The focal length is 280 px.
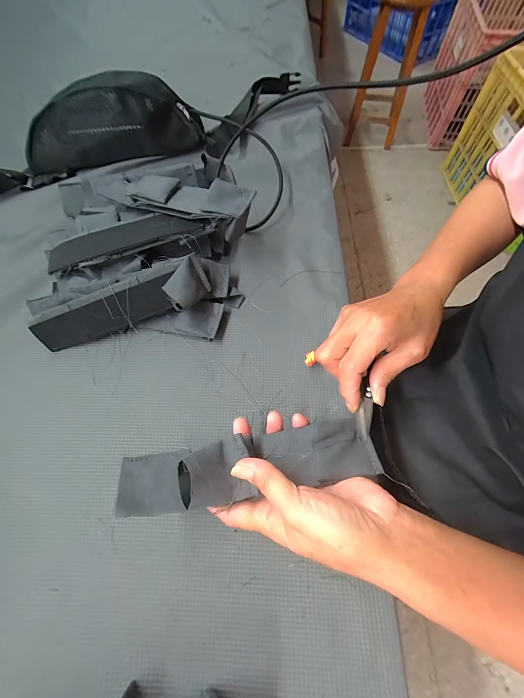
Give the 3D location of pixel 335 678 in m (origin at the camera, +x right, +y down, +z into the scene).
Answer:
(0.055, 0.245, 0.209)

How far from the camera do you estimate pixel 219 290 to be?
0.34 meters

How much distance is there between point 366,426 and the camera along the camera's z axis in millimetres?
229

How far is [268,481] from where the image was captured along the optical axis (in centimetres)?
18.8

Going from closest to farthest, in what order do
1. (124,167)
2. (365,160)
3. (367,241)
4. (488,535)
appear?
1. (488,535)
2. (124,167)
3. (367,241)
4. (365,160)

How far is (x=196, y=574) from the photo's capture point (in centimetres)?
23.8

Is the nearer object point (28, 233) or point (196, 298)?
point (196, 298)

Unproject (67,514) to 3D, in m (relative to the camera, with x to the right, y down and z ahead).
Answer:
(-0.182, 0.155, 0.263)

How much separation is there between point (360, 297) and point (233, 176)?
102.0 centimetres

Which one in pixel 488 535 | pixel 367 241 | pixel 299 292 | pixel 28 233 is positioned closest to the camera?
pixel 488 535

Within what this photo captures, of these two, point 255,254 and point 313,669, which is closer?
point 313,669

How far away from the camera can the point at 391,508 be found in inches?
6.96

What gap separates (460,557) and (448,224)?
0.29 meters

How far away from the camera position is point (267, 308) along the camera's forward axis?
1.149 ft

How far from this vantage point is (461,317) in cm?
30.7

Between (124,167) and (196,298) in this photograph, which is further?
(124,167)

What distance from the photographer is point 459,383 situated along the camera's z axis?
242 mm

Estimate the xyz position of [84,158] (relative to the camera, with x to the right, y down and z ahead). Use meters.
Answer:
(-0.305, -0.330, 0.485)

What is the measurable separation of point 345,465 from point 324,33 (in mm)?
2755

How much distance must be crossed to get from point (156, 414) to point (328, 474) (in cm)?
18.6

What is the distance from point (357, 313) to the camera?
22.6cm

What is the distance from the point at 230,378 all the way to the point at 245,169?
34.7 centimetres

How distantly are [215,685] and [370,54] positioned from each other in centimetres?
213.9
